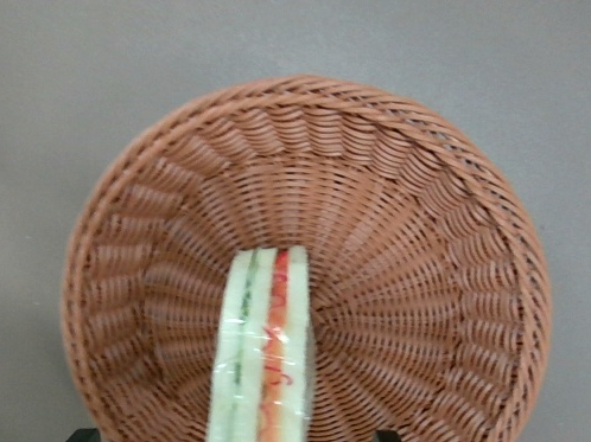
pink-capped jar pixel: no pink-capped jar in this image
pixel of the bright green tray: no bright green tray visible
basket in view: yes
